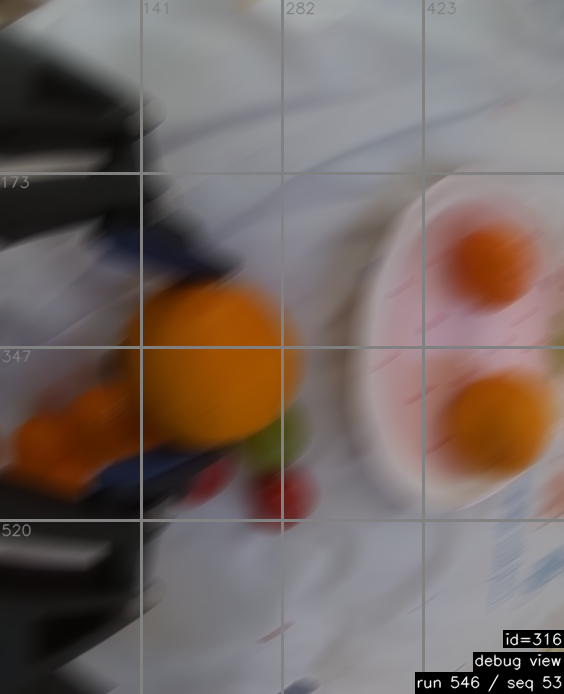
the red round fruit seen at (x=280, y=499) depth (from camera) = 140 mm
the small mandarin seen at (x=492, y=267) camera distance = 129 mm
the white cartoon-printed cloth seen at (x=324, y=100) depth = 115 mm
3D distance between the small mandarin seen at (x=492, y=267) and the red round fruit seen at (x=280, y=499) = 154 mm
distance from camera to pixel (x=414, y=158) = 130 mm
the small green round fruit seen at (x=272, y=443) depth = 134 mm
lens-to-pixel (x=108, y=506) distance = 60 mm
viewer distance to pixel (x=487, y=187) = 129 mm
